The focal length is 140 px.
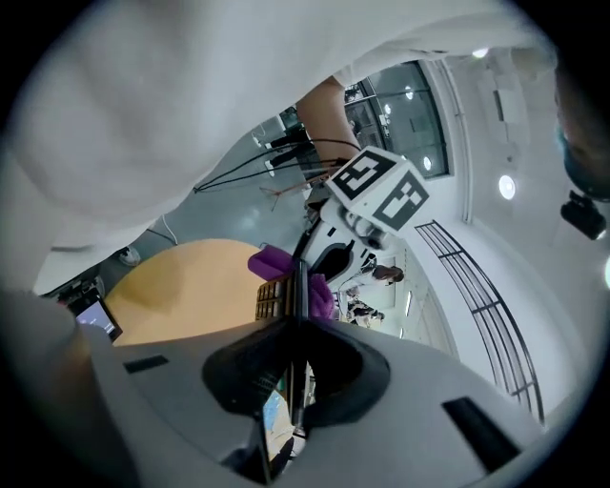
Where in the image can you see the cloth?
(277, 263)

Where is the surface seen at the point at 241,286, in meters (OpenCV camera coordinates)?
(-0.213, 0.147, 0.477)

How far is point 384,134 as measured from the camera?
2822mm

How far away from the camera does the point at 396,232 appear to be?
0.135m

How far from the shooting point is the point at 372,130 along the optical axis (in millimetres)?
2840

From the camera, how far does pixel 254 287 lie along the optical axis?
0.529m

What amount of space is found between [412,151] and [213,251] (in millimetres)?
4801

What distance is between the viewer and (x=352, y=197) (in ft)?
0.389

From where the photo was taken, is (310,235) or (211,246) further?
(211,246)

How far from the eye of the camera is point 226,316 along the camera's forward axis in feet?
1.283

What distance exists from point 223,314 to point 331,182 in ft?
1.502

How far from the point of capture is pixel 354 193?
119 millimetres

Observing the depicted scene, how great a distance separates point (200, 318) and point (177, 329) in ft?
0.226

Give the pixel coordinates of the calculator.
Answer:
(273, 299)

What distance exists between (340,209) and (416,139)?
4.815m

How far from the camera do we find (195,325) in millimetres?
299

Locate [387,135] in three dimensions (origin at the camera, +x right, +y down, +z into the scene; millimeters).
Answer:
(2179, -2787, 2822)

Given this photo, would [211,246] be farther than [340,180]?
Yes
